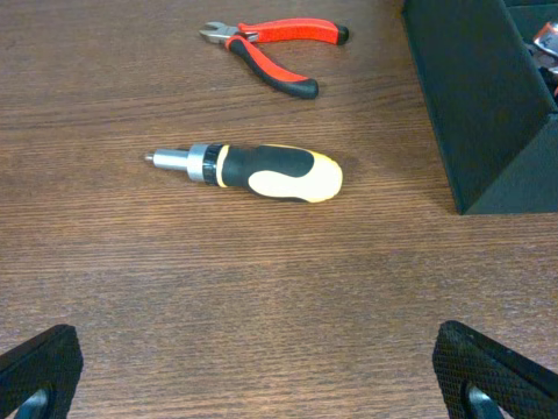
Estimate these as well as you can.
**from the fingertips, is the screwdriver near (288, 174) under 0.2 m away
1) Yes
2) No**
1) Yes

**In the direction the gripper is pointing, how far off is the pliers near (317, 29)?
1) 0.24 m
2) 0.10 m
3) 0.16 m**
1) 0.24 m

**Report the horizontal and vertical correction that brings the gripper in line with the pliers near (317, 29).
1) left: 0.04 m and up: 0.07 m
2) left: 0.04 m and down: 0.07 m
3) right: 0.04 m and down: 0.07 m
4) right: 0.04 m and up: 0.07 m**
4) right: 0.04 m and up: 0.07 m

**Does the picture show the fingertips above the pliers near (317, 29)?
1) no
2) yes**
1) no

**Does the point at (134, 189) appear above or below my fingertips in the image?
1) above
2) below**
1) above

